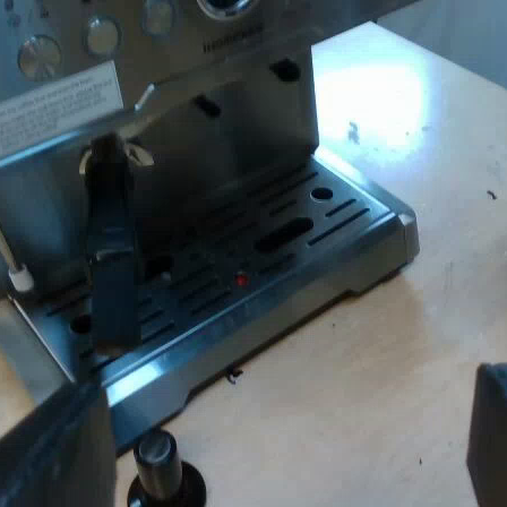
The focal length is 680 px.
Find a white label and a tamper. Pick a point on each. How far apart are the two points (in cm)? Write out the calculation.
White label: pixel (45, 115), depth ≈ 31.1 cm
Tamper: pixel (164, 480), depth ≈ 40.0 cm
Difference across the image ≈ 19.6 cm
Depth difference = 40.0 − 31.1 = 8.9 cm
Straight-line distance = √(difference across the image² + depth difference²) = √(19.6² + 8.9²) = 21.5 cm
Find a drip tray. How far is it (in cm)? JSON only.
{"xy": [375, 248], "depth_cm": 53.6}
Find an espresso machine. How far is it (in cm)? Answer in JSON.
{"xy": [182, 50], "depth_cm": 34.0}
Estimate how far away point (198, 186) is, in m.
0.553
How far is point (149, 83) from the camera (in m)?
0.338
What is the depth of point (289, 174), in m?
0.588
